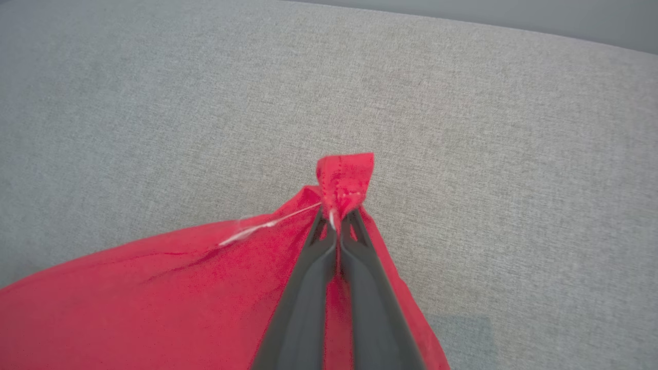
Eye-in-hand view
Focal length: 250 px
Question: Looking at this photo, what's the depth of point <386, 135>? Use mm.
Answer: 197

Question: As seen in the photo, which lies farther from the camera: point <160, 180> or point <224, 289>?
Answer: point <160, 180>

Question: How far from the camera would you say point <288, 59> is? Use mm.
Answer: 229

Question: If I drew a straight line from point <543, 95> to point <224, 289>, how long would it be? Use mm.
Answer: 279

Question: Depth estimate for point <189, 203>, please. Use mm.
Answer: 199

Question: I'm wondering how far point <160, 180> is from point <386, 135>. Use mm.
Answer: 189

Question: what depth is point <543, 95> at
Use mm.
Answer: 196

